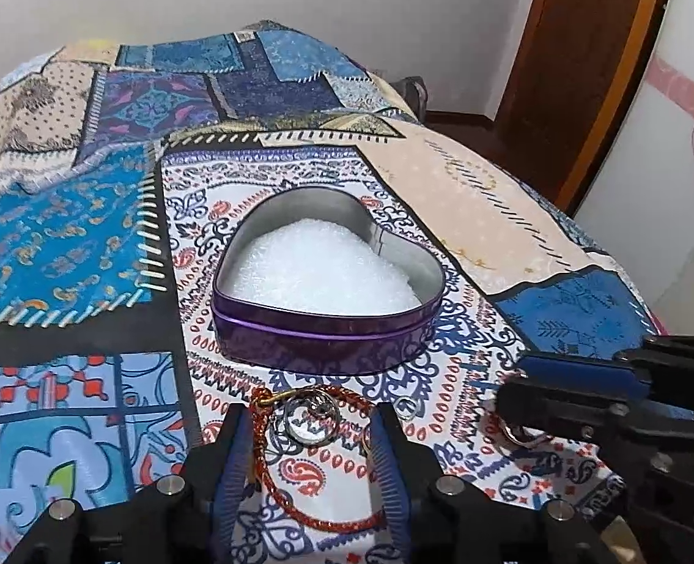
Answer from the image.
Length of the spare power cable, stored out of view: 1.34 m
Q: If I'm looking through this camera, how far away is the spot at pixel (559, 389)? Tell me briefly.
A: Roughly 11.0 centimeters.
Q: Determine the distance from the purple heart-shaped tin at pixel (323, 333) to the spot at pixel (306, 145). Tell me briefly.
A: Straight line: 22.3 centimeters.
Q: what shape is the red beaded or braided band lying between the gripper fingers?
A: It's a rounded loop.
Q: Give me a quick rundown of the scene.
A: An open metal container with white padding inside sits on a colorful patchwork-print cloth. Some jewelry, including a reddish band and ring-like pieces, lies in front of it near the black gripper fingers. There's a brown door and pale walls in the background.
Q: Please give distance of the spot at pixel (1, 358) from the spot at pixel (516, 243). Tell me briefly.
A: They're about 33.7 centimeters apart.
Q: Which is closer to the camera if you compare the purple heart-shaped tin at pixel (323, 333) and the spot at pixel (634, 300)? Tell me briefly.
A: The purple heart-shaped tin at pixel (323, 333), by the look of it.
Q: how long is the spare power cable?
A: 1.34 m
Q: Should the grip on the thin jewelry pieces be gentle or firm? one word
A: Gentle
